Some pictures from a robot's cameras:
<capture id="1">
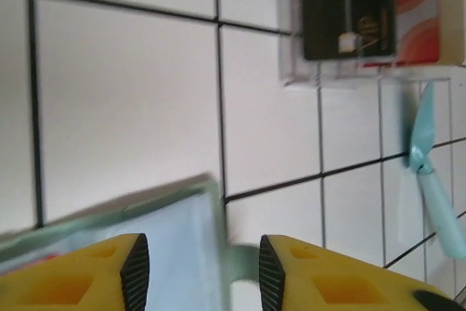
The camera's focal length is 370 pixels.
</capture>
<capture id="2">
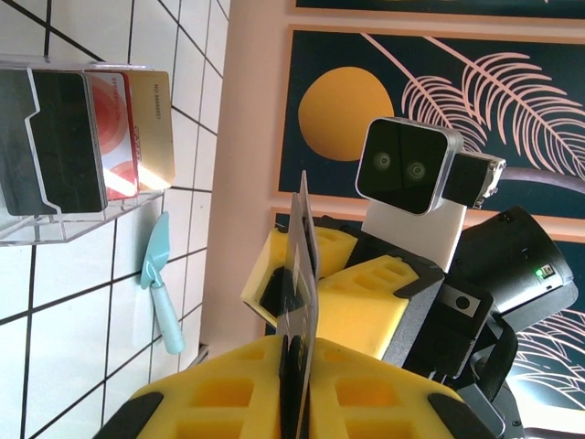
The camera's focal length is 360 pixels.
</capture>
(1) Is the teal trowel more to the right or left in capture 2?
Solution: left
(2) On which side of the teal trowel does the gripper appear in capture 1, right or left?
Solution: left
